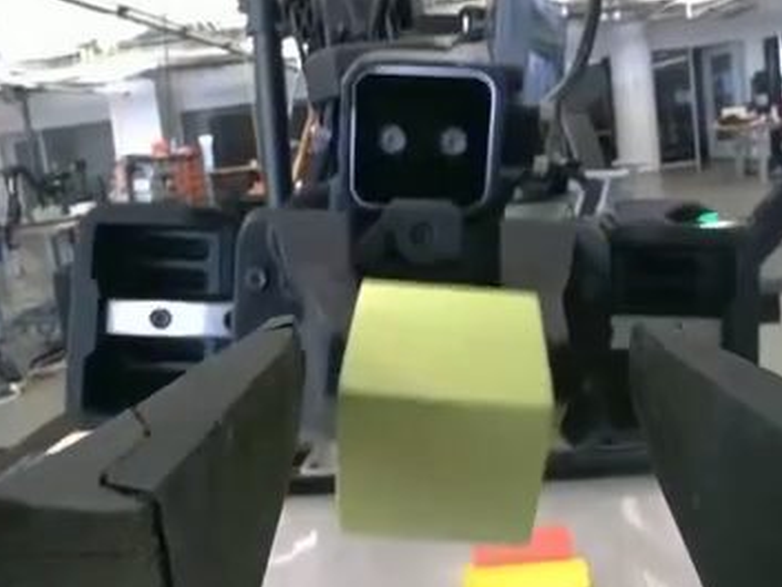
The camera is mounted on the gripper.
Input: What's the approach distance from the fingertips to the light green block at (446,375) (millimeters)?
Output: 12 mm
